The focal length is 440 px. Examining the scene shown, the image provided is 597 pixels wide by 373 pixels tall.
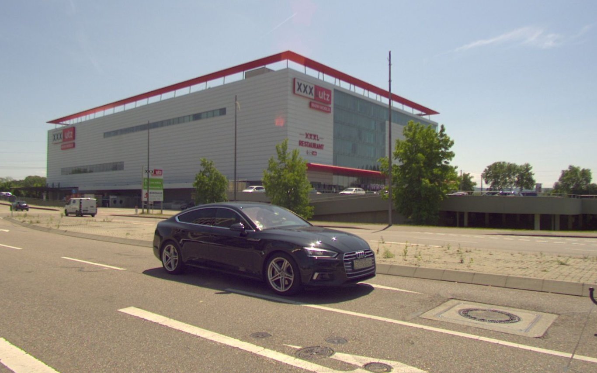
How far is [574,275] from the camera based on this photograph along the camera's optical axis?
7431mm

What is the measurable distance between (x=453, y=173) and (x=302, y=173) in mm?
14600

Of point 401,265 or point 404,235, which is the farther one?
point 404,235

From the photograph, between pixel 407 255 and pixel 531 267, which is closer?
pixel 531 267

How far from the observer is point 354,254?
6.52 meters

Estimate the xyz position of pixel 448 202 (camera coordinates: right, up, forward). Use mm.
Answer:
(11708, -1213, 35591)

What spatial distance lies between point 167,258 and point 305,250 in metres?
3.49

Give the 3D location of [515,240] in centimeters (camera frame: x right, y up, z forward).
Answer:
(990, -241, 2102)

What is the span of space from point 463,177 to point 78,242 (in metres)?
26.7

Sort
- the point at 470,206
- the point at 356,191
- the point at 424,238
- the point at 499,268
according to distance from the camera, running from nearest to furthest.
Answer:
the point at 499,268 < the point at 424,238 < the point at 470,206 < the point at 356,191

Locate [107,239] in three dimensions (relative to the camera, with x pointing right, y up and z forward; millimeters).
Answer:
(-6801, -1842, 14963)

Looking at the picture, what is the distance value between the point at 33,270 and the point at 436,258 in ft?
28.3

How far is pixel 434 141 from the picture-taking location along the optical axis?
112 feet

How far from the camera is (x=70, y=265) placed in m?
9.34

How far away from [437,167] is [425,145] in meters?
2.71

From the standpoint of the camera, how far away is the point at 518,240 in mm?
20762

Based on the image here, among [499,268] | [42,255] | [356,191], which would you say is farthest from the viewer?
[356,191]

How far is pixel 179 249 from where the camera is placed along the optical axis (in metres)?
8.10

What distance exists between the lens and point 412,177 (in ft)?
108

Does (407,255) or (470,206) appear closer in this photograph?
(407,255)

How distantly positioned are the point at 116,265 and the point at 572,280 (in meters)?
8.55

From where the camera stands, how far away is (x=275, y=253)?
684cm

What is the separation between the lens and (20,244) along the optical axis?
46.2 feet
